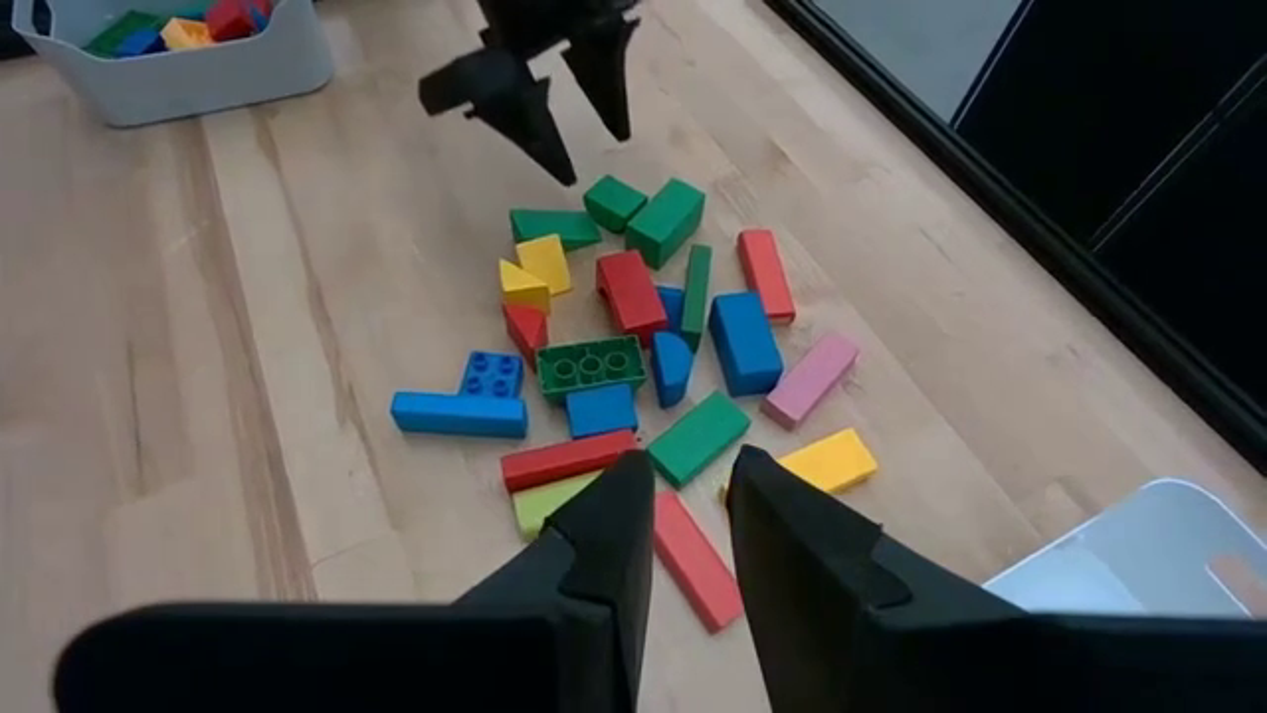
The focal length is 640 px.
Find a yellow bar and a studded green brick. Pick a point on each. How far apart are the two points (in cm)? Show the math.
Yellow bar: at (826, 462), depth ≈ 37.2 cm
Studded green brick: at (590, 367), depth ≈ 39.7 cm
Offset in the image plane ≈ 14.9 cm
Depth offset = 39.7 - 37.2 = 2.5 cm
Straight-line distance = √(offset in the image plane² + depth offset²) = √(14.9² + 2.5²) = 15.1 cm
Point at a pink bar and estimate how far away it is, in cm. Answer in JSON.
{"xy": [810, 377], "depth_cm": 40.4}
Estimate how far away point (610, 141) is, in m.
0.53
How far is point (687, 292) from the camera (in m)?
0.42
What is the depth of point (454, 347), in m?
0.42
